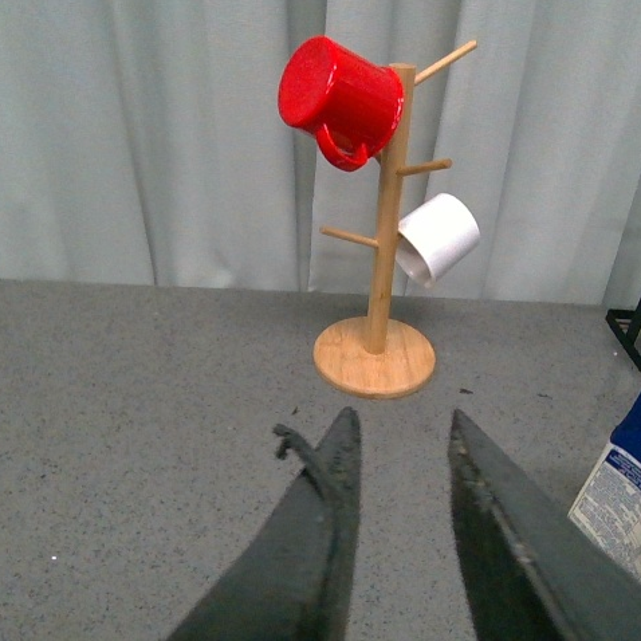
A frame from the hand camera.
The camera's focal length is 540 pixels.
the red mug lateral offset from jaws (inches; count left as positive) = 0.6
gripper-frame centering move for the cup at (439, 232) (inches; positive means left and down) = -3.0, 4.2
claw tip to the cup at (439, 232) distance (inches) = 16.4
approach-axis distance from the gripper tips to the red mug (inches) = 12.7
